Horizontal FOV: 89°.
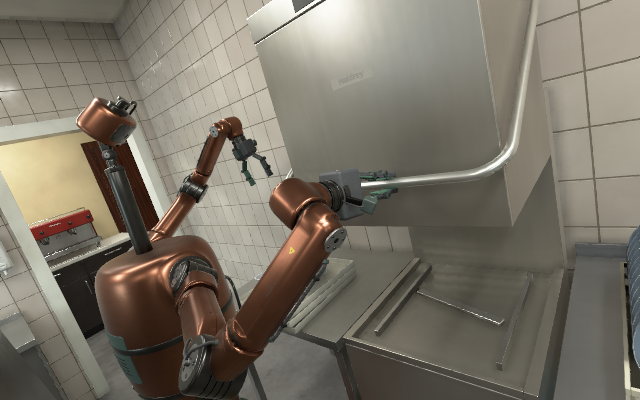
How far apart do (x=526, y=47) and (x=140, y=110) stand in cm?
308.9

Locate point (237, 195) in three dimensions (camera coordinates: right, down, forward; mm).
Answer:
(-642, -35, 2528)

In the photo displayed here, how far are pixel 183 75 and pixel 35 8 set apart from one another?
1090 millimetres

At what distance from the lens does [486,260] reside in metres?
1.34

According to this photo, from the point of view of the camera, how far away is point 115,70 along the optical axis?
282.5 cm

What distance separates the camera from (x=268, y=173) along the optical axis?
4.468 ft

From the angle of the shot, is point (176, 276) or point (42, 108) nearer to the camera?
point (176, 276)

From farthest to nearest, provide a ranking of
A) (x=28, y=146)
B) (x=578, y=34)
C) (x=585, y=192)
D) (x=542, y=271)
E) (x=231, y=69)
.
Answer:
(x=28, y=146) > (x=231, y=69) > (x=542, y=271) > (x=585, y=192) > (x=578, y=34)

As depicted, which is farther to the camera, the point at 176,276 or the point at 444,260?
the point at 444,260

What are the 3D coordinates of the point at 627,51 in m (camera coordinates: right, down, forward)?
(0.899, -0.434, 0.950)

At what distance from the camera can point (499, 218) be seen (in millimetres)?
665

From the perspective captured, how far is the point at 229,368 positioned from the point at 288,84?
0.70 metres

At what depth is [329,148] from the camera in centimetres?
88.4

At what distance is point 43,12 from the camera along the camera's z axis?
2.38 meters

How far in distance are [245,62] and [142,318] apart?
1571 millimetres

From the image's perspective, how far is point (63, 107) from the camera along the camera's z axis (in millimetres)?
2546

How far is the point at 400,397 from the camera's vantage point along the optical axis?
1055 millimetres

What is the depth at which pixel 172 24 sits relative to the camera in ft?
7.54

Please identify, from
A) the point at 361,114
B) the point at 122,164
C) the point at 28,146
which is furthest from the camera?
the point at 122,164

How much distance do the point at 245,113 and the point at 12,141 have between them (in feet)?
5.77

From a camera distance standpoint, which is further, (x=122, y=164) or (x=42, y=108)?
(x=122, y=164)

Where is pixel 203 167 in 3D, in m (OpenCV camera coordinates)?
(-0.510, -0.142, 1.423)

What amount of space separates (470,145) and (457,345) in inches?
26.06
